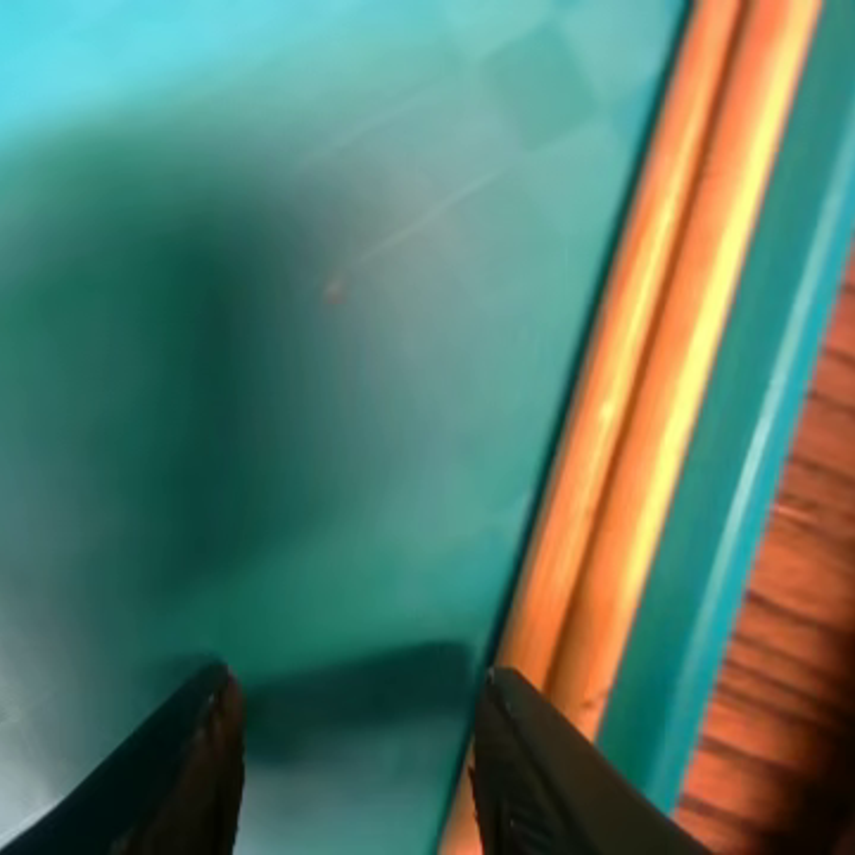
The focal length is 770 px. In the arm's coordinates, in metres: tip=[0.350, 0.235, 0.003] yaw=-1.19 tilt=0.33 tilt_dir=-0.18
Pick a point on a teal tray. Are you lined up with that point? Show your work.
Teal tray: pixel (100, 281)
Going straight down, the gripper lands at: (343, 680)
Offset right in the picture ≈ -0.030 m
Offset up in the picture ≈ 0.052 m
Picture right, in the arm's axes = (cos(yaw), sin(yaw)) = (cos(-1.19), sin(-1.19)) = (0.372, -0.928)
Picture up, in the arm's axes = (-sin(yaw), cos(yaw)) = (0.928, 0.372)
Move = offset right * picture right + offset up * picture up = -0.030 * (0.372, -0.928) + 0.052 * (0.928, 0.372) = (0.037, 0.047) m
New position = tip + move = (0.350, 0.235) + (0.037, 0.047) = (0.387, 0.282) m
Distance to move = sqrt(0.037^2 + 0.047^2) = 0.060 m
Lined up (within 0.02 m)? 0.060 >= 0.02, so no
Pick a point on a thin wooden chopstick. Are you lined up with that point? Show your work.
Thin wooden chopstick: pixel (594, 661)
Going straight down, the gripper lands at: (343, 680)
Offset right in the picture ≈ 0.032 m
Offset up in the picture ≈ 0.003 m
Picture right, in the arm's axes = (cos(yaw), sin(yaw)) = (cos(-1.19), sin(-1.19)) = (0.372, -0.928)
Picture up, in the arm's axes = (-sin(yaw), cos(yaw)) = (0.928, 0.372)
Move = offset right * picture right + offset up * picture up = 0.032 * (0.372, -0.928) + 0.003 * (0.928, 0.372) = (0.015, -0.029) m
New position = tip + move = (0.350, 0.235) + (0.015, -0.029) = (0.365, 0.206) m
Distance to move = sqrt(0.015^2 + (-0.029)^2) = 0.033 m
Lined up (within 0.02 m)? 0.033 >= 0.02, so no
